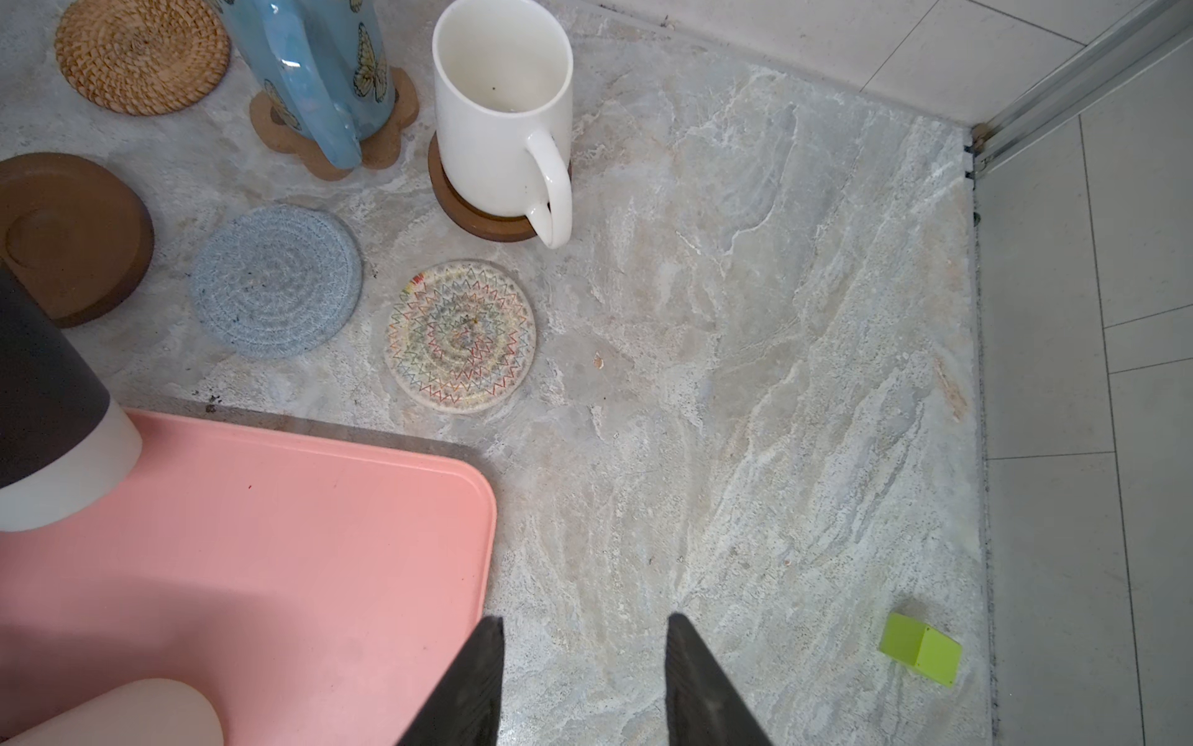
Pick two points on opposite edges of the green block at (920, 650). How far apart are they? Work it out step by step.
Actual span ≈ 3.0 cm
Opposite edges: (911, 668), (932, 628)
Apparent span = √((932 - 911)² + (668 - 628)²) = 45 px
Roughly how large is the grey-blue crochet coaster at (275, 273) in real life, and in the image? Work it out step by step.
Actual span ≈ 10.3 cm
Opposite edges: (253, 211), (301, 352)
Apparent span = √((301 - 253)² + (352 - 211)²) = 149 px
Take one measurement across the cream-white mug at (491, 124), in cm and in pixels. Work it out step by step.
Actual span ≈ 8.4 cm
Opposite edges: (436, 124), (571, 124)
Apparent span = 571 - 436 = 135 px
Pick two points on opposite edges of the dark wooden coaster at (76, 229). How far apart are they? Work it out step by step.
Actual span ≈ 10.8 cm
Opposite edges: (76, 156), (76, 324)
Apparent span = 324 - 156 = 168 px
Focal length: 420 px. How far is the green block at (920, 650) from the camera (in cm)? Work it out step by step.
Distance = focal length × actual span / apparent span = 420 × 3.0 / 45 = 28.0 cm
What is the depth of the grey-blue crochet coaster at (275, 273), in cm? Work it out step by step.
Distance = focal length × actual span / apparent span = 420 × 10.3 / 149 = 29.0 cm
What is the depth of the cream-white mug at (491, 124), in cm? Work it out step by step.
Distance = focal length × actual span / apparent span = 420 × 8.4 / 135 = 26.1 cm
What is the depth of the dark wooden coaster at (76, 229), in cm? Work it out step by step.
Distance = focal length × actual span / apparent span = 420 × 10.8 / 168 = 27.0 cm
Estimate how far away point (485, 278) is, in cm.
31.1
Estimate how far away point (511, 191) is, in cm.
28.8
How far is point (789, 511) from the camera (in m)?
0.325
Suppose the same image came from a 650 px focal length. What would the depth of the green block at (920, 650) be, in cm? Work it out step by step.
Distance = focal length × actual span / apparent span = 650 × 3.0 / 45 = 43.3 cm
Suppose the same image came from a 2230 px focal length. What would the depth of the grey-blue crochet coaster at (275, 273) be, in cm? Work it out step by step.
Distance = focal length × actual span / apparent span = 2230 × 10.3 / 149 = 154.2 cm
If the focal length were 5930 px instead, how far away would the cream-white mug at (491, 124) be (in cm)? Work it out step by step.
Distance = focal length × actual span / apparent span = 5930 × 8.4 / 135 = 369.0 cm
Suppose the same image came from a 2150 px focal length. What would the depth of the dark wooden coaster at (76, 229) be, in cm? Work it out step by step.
Distance = focal length × actual span / apparent span = 2150 × 10.8 / 168 = 138.2 cm
